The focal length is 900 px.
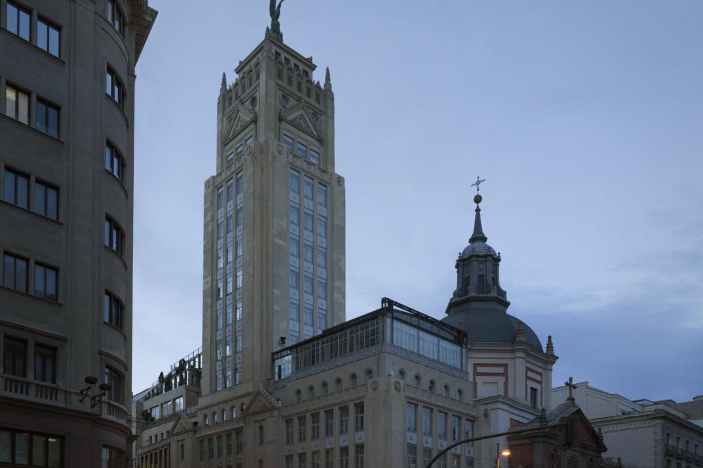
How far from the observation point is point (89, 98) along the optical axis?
42.2 meters

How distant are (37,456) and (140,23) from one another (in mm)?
25307

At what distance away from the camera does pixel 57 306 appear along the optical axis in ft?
126

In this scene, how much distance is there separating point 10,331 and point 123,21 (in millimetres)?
19374

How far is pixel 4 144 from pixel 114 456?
1491 cm

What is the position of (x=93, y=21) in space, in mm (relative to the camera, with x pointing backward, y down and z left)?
(-43183, -10216, 12414)

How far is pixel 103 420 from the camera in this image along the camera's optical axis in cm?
3896

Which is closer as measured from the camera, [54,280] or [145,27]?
[54,280]

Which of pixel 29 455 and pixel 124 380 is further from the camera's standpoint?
pixel 124 380

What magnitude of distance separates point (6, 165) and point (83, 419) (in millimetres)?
11146

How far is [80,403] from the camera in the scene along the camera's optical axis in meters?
37.9

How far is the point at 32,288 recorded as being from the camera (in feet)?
123

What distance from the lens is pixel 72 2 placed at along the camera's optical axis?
4215cm

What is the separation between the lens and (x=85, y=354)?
39.1 meters

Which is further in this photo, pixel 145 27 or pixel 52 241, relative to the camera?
pixel 145 27

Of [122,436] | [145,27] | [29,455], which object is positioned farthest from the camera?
[145,27]

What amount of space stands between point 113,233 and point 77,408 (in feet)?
32.6

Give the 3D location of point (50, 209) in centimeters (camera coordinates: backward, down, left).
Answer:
(-3949, -109, 1323)

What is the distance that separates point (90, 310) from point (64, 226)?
3.88 meters

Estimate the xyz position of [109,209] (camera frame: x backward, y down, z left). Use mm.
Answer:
(-43277, -1193, 11664)

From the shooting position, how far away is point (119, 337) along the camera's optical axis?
4304cm

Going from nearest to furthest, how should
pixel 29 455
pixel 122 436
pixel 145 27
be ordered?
pixel 29 455
pixel 122 436
pixel 145 27

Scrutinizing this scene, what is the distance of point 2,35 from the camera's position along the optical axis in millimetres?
38473
